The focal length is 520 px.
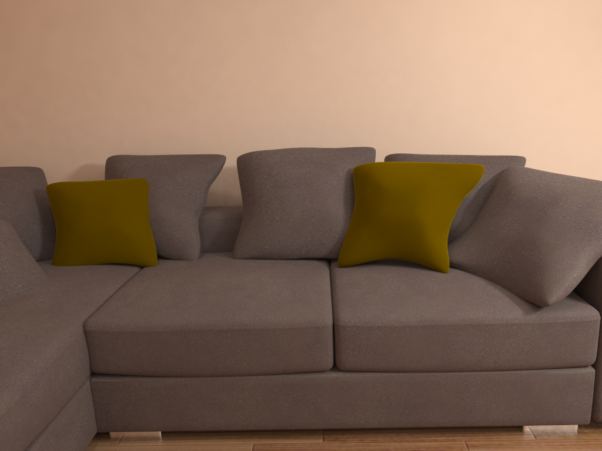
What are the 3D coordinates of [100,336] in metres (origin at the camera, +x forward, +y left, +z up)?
(2.07, 0.79, -0.44)

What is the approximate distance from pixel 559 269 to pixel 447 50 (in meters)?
1.69

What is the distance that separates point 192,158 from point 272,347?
54.8 inches

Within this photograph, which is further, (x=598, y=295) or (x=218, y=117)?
(x=218, y=117)

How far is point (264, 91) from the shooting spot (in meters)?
3.23

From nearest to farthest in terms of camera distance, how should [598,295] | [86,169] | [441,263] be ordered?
[598,295] < [441,263] < [86,169]

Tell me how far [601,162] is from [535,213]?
4.77ft

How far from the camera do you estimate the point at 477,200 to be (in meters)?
2.59

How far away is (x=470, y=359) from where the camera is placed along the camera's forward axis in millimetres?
2029

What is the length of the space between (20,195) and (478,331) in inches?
95.3

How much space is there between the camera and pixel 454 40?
3.13 metres

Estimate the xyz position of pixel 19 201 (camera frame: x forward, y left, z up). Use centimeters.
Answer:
(280, 151, 13)

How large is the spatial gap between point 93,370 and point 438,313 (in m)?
1.40

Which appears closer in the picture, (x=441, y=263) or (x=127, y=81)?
(x=441, y=263)

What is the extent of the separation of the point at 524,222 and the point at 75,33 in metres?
2.78

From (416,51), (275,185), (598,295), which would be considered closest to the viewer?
(598,295)

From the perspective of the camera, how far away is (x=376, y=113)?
324 centimetres

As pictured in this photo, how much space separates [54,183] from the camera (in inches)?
112

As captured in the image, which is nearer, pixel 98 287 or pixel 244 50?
pixel 98 287

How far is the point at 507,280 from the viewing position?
2.17 metres

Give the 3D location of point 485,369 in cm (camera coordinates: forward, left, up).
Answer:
(204, -72, -57)

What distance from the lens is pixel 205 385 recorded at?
6.91 ft

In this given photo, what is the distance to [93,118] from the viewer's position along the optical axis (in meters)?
3.31
